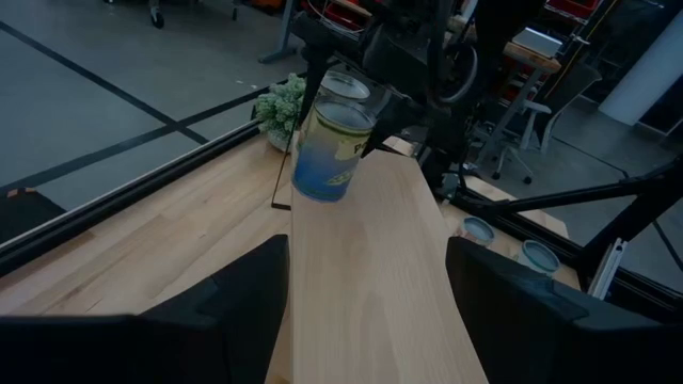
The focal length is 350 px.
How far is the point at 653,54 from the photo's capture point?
4.289m

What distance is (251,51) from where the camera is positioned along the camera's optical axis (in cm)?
368.6

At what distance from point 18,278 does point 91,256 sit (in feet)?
0.214

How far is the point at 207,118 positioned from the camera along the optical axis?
242.0 centimetres

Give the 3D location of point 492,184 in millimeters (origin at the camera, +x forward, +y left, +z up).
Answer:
(2857, -1231, 97)

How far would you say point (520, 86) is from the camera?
2.774 meters

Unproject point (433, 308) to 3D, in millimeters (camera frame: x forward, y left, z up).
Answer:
(326, -85, -107)

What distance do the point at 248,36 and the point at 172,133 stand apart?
2.373 m

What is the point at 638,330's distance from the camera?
0.155 feet

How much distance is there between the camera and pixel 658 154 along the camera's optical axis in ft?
15.329

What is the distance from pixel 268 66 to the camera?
3.528 m

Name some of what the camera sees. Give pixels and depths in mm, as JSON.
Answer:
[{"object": "tilted can", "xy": [331, 148], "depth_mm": 354}]

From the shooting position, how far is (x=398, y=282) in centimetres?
33.8

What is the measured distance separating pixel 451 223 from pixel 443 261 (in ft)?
1.153

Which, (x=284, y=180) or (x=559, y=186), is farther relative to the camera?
(x=559, y=186)

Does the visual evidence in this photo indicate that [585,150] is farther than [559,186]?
Yes

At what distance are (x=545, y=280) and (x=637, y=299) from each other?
2.873 feet

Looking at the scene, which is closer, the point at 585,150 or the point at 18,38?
the point at 18,38
